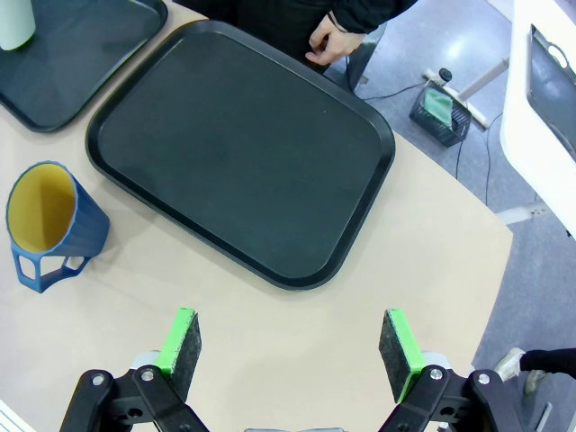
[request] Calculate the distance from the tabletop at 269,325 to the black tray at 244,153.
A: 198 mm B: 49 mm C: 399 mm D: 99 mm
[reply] A
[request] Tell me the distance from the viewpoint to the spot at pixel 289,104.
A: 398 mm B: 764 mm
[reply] A
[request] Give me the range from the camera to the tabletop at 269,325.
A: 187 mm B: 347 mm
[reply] B
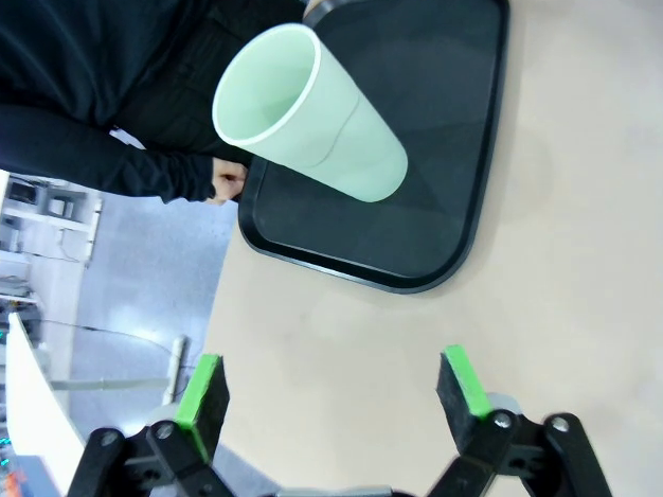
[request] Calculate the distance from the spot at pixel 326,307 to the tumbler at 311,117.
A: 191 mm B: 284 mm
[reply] A
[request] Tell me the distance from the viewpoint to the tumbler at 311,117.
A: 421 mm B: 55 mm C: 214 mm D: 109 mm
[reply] C
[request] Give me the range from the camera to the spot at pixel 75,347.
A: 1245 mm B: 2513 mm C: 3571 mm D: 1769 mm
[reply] B
